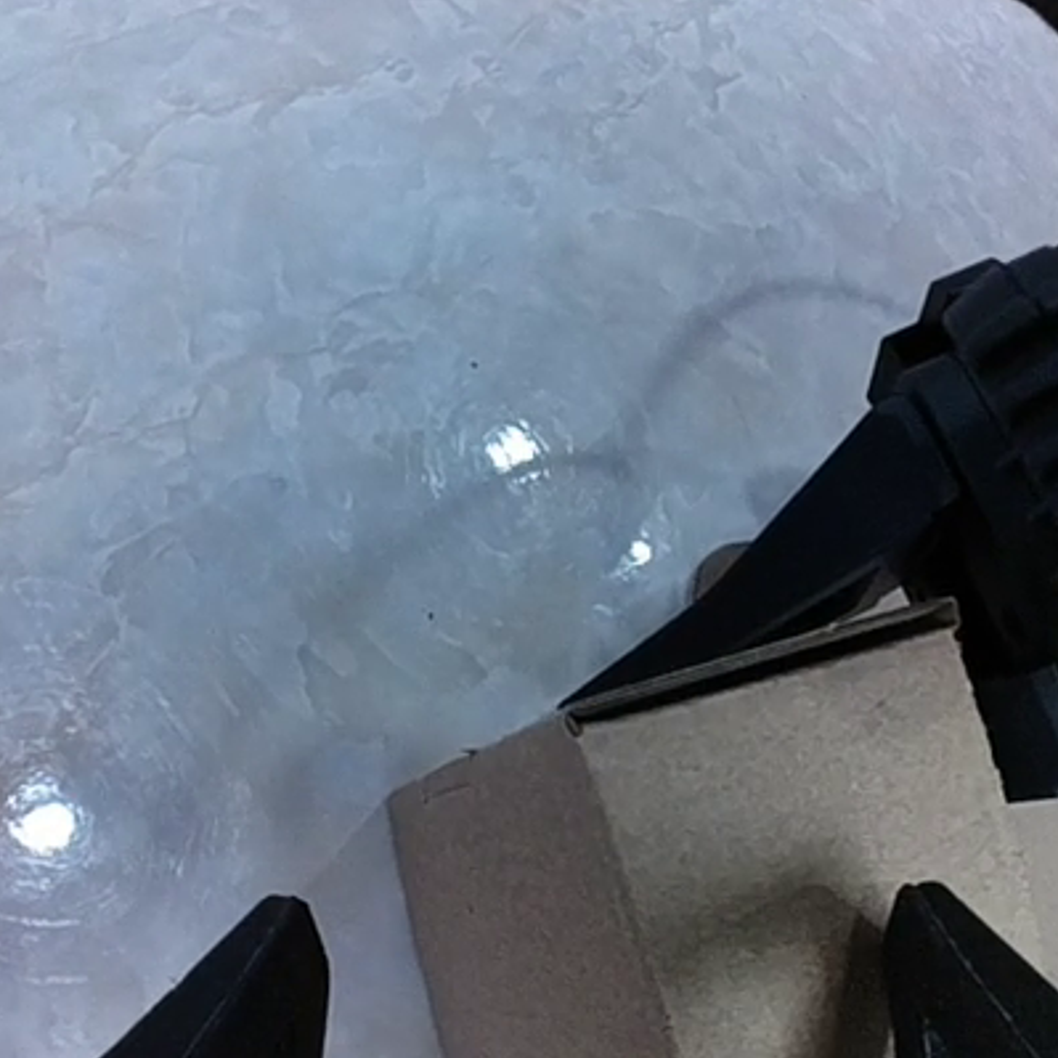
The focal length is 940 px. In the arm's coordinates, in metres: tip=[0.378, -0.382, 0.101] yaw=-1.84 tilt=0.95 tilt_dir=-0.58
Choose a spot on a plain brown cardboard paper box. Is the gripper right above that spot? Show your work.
Plain brown cardboard paper box: at (653, 884)
Where the gripper would land: (594, 939)
Gap right in the picture: about 0.003 m
Gap up in the picture: about 0.006 m
Picture right, in the arm's axes = (cos(yaw), sin(yaw)) = (cos(-1.84), sin(-1.84)) = (-0.266, -0.964)
Picture up, in the arm's axes = (-sin(yaw), cos(yaw)) = (0.964, -0.266)
Move = gap right * picture right + gap up * picture up = 0.003 * (-0.266, -0.964) + 0.006 * (0.964, -0.266) = (0.005, -0.004) m
New position = tip + move = (0.378, -0.382) + (0.005, -0.004) = (0.383, -0.386) m
Distance to move = sqrt(0.005^2 + (-0.004)^2) = 0.006 m
Lined up (within 0.02 m)? 0.006 < 0.02, so yes
